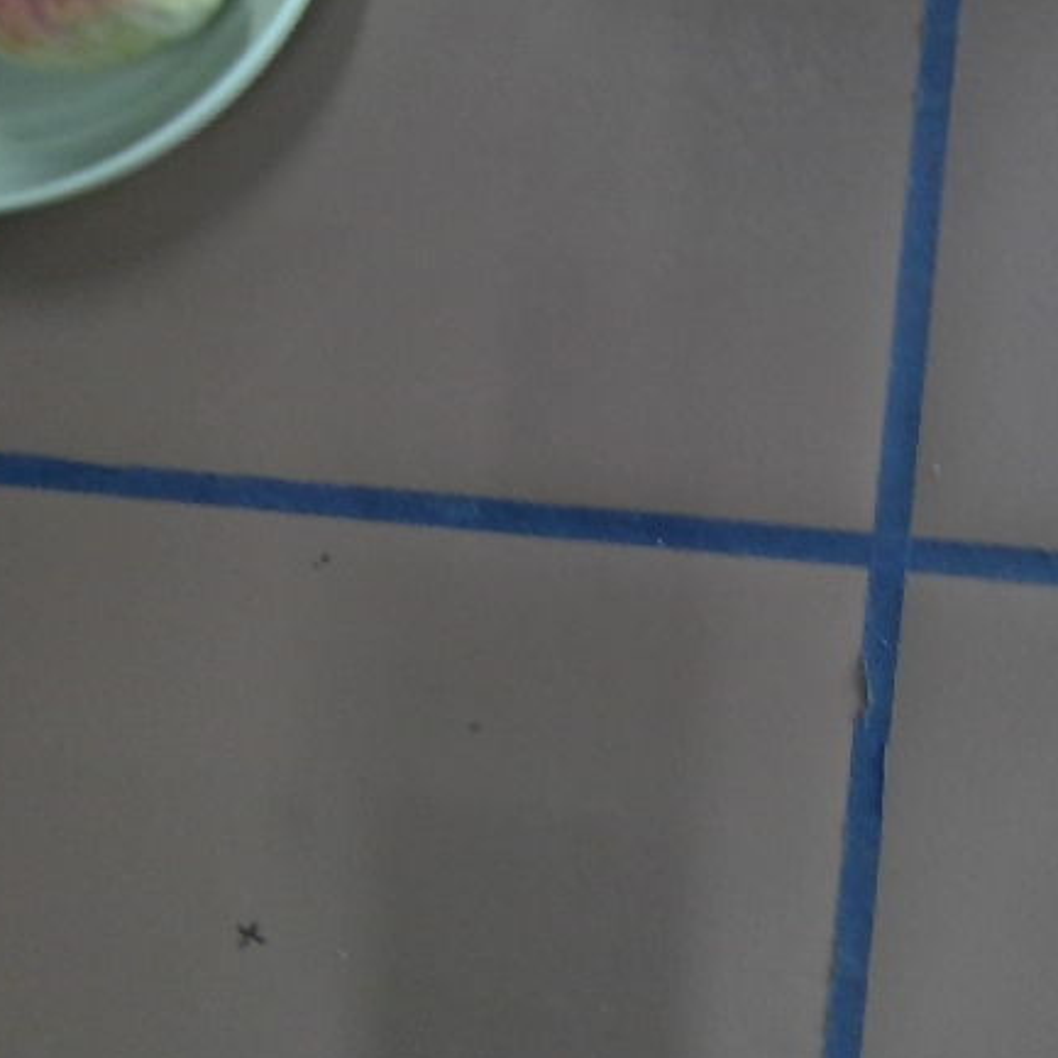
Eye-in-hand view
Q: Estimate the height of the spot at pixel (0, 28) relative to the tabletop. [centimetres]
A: 4.0 cm
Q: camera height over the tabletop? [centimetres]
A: 31.8 cm
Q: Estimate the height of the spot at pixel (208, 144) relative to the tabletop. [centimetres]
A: 0.0 cm
